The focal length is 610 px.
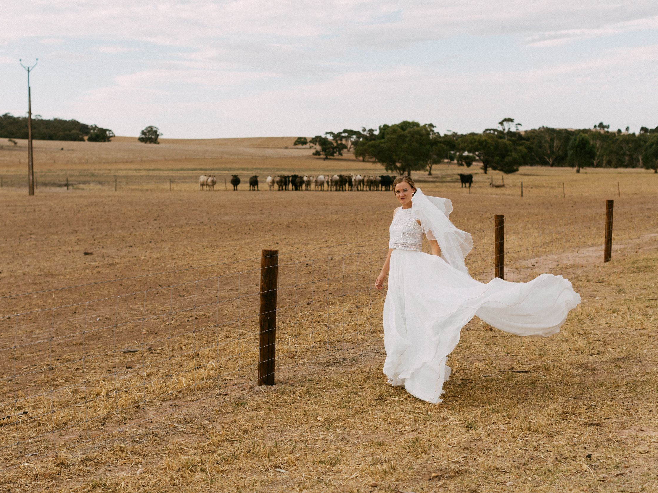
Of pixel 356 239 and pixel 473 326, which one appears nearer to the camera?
pixel 473 326

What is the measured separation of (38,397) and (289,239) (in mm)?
11014

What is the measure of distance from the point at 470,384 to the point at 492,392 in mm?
275

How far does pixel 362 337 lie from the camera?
7.38m

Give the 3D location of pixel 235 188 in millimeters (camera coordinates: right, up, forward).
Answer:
(-6509, 4056, 42416)

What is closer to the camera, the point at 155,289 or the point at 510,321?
the point at 510,321

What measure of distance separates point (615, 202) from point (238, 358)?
27.0 metres

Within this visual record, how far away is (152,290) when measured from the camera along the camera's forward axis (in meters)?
8.47

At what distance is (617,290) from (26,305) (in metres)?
8.89

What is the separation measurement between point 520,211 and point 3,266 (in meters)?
19.2

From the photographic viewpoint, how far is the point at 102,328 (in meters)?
7.11

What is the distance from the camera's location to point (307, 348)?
6.95 meters

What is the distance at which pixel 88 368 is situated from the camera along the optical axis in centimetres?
645

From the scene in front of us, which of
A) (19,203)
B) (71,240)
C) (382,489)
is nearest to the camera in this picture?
(382,489)

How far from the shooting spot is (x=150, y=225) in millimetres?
19223

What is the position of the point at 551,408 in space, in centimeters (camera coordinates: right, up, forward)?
(180, -131, 497)

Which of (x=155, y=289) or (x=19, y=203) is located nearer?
(x=155, y=289)

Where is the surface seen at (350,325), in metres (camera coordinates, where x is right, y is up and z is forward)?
(0.28, -1.02, 7.87)

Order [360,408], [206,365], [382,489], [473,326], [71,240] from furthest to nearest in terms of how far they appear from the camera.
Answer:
[71,240]
[473,326]
[206,365]
[360,408]
[382,489]

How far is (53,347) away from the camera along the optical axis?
7.24 meters

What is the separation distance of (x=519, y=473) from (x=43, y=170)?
71.4 meters

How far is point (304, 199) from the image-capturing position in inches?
1268

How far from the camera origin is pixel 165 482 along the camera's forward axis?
3.86 metres
